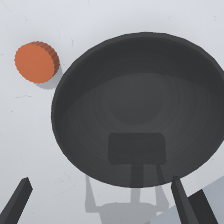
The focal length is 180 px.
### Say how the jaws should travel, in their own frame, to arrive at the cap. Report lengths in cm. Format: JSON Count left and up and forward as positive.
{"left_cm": 6.9, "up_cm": 5.3, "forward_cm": 10.3}

